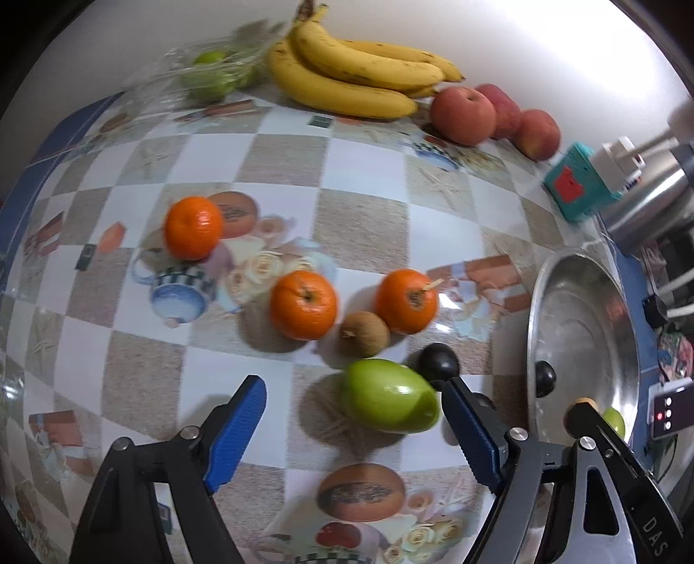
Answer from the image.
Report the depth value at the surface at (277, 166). 18.3 cm
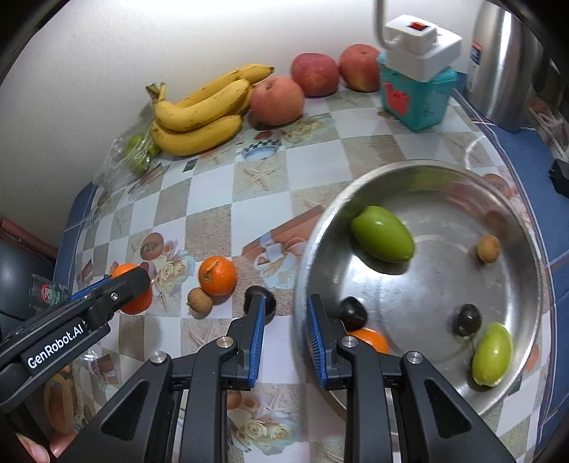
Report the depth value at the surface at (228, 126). 26.3 cm
